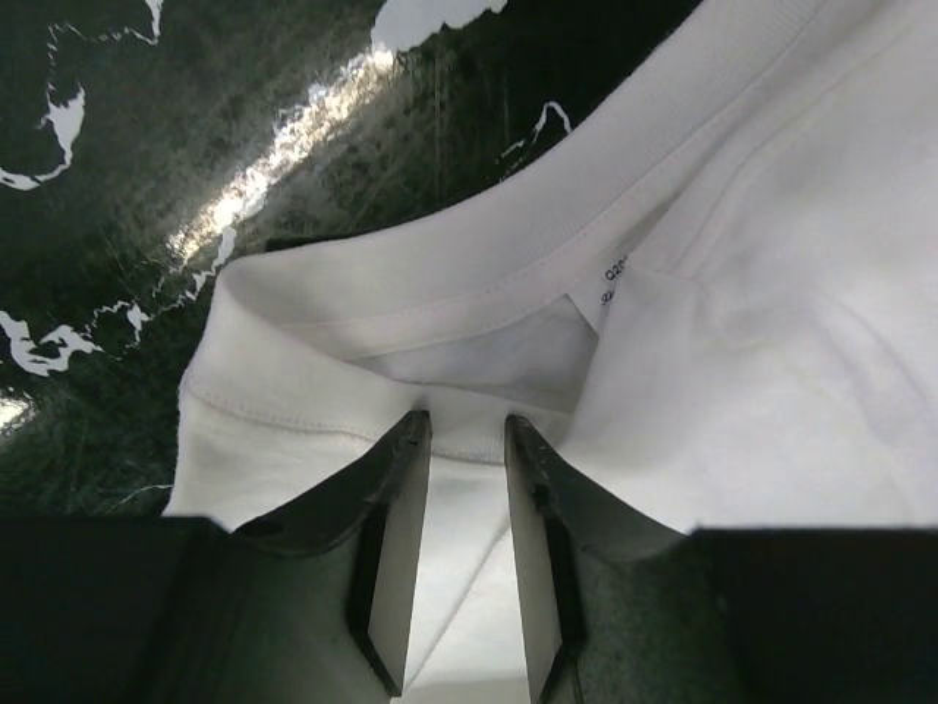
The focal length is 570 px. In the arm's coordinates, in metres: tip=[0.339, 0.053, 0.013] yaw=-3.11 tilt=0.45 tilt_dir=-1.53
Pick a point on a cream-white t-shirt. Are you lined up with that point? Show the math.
Cream-white t-shirt: pixel (737, 374)
Where the gripper would land: (463, 431)
Offset right in the image ≈ 0.066 m
Offset up in the image ≈ 0.020 m
Image right, in the arm's axes = (cos(yaw), sin(yaw)) = (cos(-3.11), sin(-3.11)) = (-1.000, -0.032)
Image up, in the arm's axes = (-sin(yaw), cos(yaw)) = (0.032, -1.000)
Move = offset right × image right + offset up × image up = 0.066 × (-1.000, -0.032) + 0.020 × (0.032, -1.000) = (-0.065, -0.022) m
New position = tip + move = (0.339, 0.053) + (-0.065, -0.022) = (0.274, 0.031) m
Length of the move = √((-0.065)² + (-0.022)²) = 0.069 m
Lined up (within 0.02 m)? 0.069 ≥ 0.02, so no
